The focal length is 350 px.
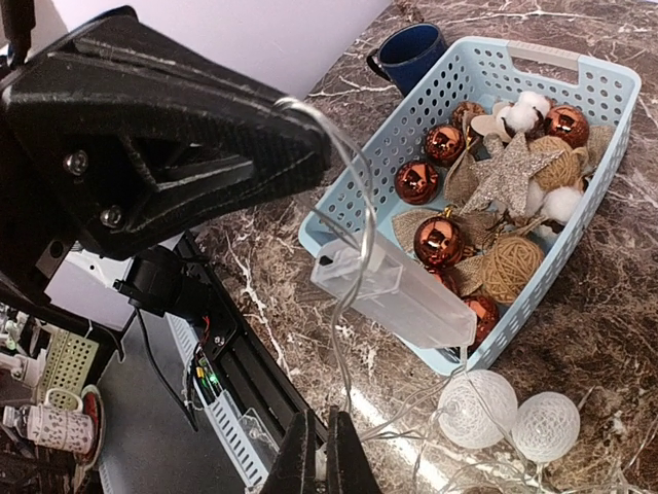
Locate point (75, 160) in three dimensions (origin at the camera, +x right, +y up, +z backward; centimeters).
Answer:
(-6.1, 2.2, -7.1)

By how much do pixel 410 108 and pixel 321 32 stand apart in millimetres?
437

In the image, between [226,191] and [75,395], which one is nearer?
[226,191]

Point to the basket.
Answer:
(576,72)

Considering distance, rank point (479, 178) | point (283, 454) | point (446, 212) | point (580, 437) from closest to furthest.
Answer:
1. point (283, 454)
2. point (580, 437)
3. point (479, 178)
4. point (446, 212)

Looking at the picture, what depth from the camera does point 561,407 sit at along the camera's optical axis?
0.178m

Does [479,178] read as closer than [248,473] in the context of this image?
Yes

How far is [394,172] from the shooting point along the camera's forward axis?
0.365 meters

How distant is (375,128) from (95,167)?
17.31 inches

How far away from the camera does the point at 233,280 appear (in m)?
0.508

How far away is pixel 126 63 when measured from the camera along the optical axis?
0.238 feet

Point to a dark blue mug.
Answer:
(411, 51)

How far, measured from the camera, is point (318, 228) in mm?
345

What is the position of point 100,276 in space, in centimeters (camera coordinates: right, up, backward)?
(-26.8, -3.5, -37.3)

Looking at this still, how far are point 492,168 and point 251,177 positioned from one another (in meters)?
0.254

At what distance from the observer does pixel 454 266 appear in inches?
12.09

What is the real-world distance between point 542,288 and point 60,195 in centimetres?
27.7

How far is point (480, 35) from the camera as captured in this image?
0.427m

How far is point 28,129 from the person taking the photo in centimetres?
6.0
